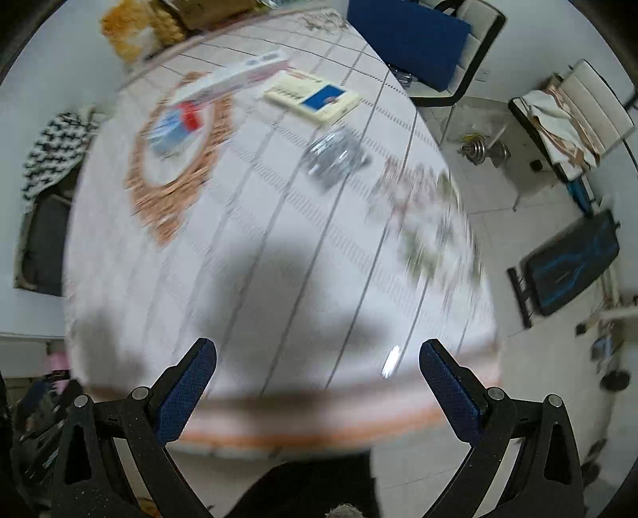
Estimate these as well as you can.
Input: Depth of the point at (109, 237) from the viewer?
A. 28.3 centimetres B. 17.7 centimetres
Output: A
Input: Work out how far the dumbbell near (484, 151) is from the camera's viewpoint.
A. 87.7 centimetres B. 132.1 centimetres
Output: A
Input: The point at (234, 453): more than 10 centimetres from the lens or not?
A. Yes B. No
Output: A
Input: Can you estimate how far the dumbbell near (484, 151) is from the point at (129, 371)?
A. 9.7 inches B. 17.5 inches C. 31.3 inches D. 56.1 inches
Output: D
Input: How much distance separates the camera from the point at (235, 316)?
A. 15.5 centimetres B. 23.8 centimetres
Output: B
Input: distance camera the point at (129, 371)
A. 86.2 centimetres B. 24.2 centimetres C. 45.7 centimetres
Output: B
